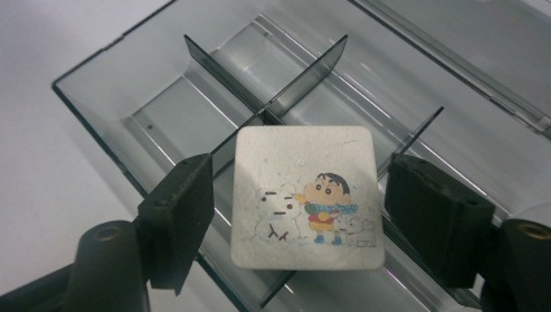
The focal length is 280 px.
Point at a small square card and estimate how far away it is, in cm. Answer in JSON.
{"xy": [307, 226], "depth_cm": 10.4}
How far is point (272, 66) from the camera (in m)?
0.168
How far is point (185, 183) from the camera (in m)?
0.074
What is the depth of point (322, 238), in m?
0.102
